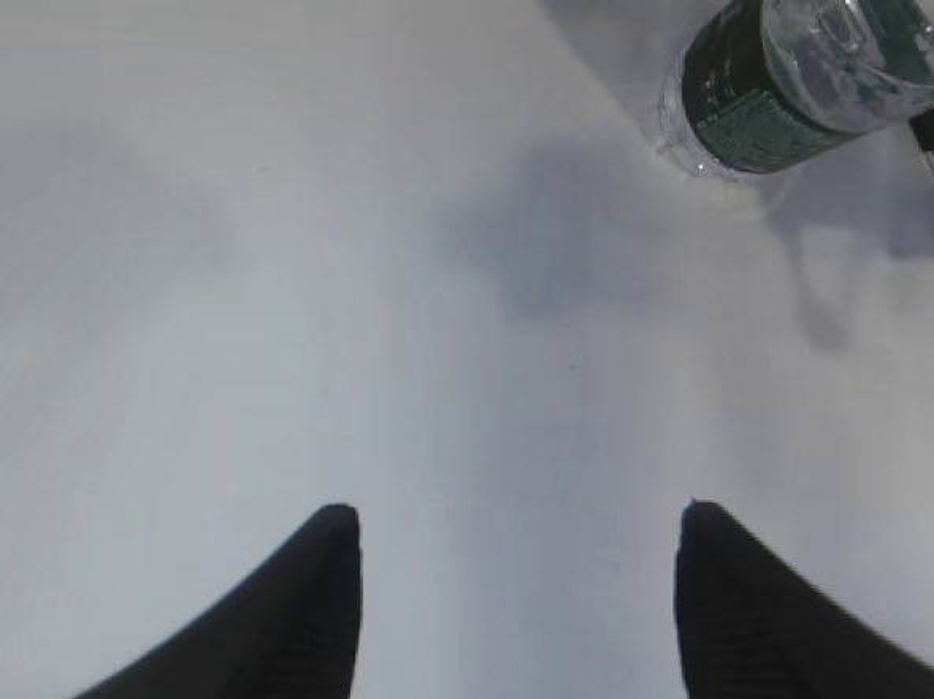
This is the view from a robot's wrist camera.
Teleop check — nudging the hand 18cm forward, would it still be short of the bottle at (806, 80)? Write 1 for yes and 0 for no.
0
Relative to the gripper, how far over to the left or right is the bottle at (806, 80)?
That's 8cm to the right.
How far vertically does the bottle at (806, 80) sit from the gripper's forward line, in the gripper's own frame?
7cm up in the tool frame.
